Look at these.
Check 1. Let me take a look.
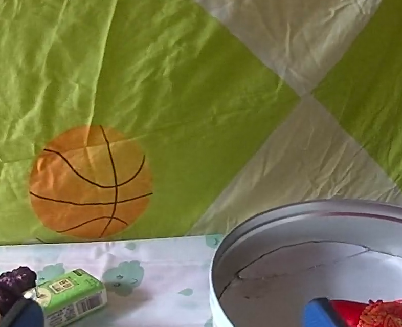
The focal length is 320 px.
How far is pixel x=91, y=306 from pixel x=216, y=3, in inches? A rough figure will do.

13 inches.

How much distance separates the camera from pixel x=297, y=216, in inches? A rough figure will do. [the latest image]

12 inches.

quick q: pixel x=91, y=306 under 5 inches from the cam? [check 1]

No.

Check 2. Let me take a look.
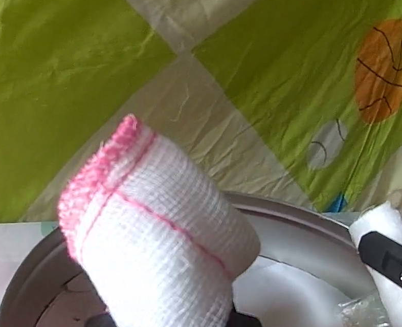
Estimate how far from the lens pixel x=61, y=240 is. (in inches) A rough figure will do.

7 inches.

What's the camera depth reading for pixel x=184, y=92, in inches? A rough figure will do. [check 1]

12 inches.

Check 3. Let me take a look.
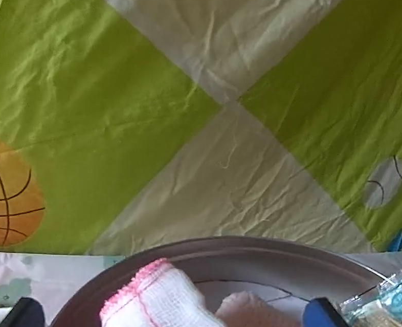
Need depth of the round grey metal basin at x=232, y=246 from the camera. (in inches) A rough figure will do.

10 inches.

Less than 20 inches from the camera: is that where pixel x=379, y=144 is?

Yes.

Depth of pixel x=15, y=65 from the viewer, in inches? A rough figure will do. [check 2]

8 inches.

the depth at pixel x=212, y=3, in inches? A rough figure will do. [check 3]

10 inches.

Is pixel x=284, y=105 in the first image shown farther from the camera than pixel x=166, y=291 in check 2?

Yes.

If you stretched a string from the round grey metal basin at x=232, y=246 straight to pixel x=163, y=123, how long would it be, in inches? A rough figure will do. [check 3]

5 inches.

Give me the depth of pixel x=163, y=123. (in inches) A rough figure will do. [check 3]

11 inches.

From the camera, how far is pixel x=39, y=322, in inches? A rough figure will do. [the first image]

4 inches.

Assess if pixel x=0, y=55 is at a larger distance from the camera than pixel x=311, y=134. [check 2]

No.

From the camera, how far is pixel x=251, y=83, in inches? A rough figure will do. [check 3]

11 inches.

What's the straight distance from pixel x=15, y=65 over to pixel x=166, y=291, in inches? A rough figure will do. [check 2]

8 inches.

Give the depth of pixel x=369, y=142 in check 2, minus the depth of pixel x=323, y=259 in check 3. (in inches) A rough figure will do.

6 inches.

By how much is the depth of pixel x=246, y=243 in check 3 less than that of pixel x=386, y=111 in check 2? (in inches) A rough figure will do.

5 inches.

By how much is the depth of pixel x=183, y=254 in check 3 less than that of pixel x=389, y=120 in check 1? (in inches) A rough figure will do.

5 inches.

